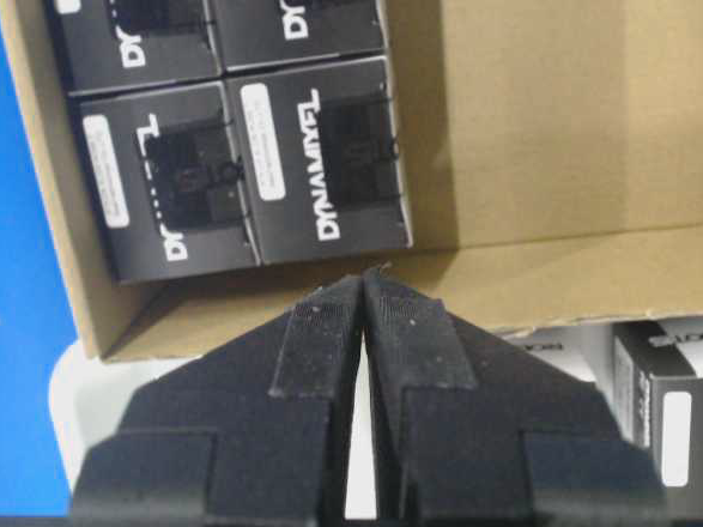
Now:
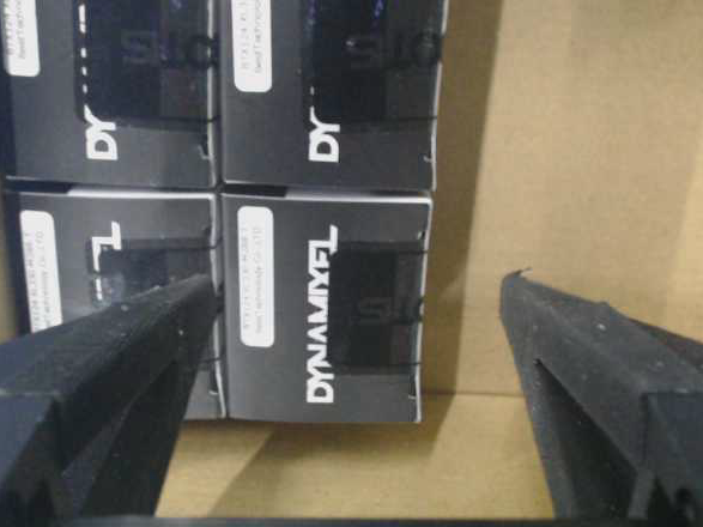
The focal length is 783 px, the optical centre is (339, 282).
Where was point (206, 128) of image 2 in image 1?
[207, 29]
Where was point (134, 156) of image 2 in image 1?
[157, 59]
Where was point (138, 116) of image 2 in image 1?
[155, 28]
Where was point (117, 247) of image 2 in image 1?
[156, 134]
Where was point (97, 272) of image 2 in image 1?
[145, 157]
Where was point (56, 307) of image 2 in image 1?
[119, 190]
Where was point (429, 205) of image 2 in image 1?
[384, 60]
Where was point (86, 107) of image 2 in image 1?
[117, 28]
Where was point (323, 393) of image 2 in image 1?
[331, 230]
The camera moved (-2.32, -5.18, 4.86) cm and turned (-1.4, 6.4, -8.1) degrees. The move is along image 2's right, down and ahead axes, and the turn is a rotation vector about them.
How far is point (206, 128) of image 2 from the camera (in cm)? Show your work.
Same point in image 1: (207, 29)
Lens distortion: small
With the camera's turn undone = (207, 29) rotated by (1.4, -6.4, 8.1) degrees = (154, -21)
Disparity in y = -21 - 128 = -149 px
Pixels from centre = -21 - 282 = -303 px
Depth = (focal length * move down - pixels from centre * move ahead) / disparity = (783 * (-5.18) - (-303) * 4.86) / (-149) = (-4055.94 - (-1472.58)) / (-149) = -2583.36 / (-149) = 17.3 cm
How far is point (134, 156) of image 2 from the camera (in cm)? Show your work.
Same point in image 1: (157, 59)
Lens distortion: small
With the camera's turn undone = (157, 59) rotated by (1.4, -6.4, 8.1) degrees = (97, 0)
Disparity in y = 0 - 156 = -156 px
Pixels from centre = 0 - 282 = -282 px
Depth = (focal length * move down - pixels from centre * move ahead) / disparity = (783 * (-5.18) - (-282) * 4.86) / (-156) = (-4055.94 - (-1370.52)) / (-156) = -2685.42 / (-156) = 17.2 cm
